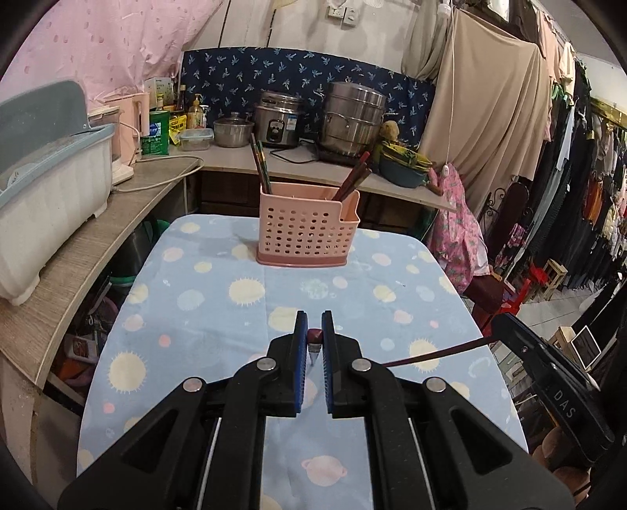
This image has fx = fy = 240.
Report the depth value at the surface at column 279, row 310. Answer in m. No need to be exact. 0.38 m
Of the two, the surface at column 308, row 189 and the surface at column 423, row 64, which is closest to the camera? the surface at column 308, row 189
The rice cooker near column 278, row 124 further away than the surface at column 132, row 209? yep
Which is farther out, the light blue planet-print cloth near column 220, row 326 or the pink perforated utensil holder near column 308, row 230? the pink perforated utensil holder
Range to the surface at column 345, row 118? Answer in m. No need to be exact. 0.87 m
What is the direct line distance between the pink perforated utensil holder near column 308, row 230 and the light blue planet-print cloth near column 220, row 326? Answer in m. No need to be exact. 0.22 m
